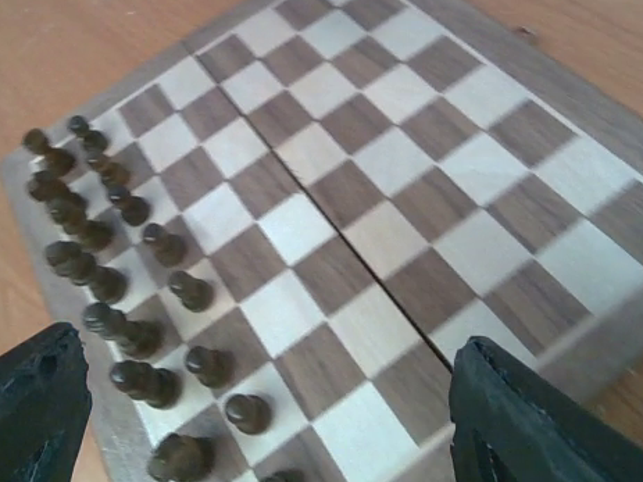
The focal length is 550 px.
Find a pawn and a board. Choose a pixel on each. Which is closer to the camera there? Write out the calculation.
Pawn: at (246, 413), depth: about 20.7 cm
Board: at (392, 185), depth: about 26.5 cm
Depths: 20.7 < 26.5
Closer to the camera: pawn
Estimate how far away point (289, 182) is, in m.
0.281
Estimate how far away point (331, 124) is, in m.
0.293
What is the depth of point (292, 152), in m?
0.290
